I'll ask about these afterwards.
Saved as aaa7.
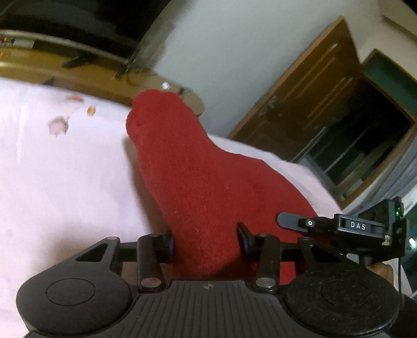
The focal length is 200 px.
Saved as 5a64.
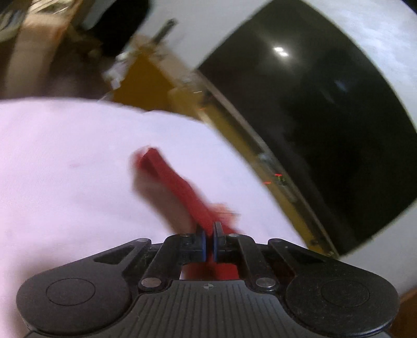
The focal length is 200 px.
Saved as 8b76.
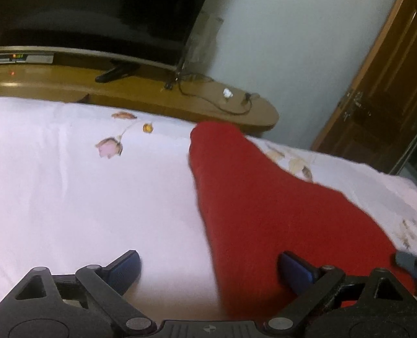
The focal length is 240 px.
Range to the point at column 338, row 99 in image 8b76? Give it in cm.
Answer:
approximately 122.8cm
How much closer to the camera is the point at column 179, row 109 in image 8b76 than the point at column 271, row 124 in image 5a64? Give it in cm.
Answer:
14.0cm
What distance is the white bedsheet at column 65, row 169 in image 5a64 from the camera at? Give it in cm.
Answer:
approximately 10.9cm
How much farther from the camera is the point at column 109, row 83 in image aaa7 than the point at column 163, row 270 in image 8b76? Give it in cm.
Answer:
35.7cm
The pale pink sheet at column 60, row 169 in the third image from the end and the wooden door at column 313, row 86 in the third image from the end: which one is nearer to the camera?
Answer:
the pale pink sheet
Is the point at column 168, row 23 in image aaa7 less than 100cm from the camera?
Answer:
yes
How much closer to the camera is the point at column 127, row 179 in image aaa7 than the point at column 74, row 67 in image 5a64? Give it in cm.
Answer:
82.1cm
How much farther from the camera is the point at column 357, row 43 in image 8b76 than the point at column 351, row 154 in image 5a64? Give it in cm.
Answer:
37.4cm
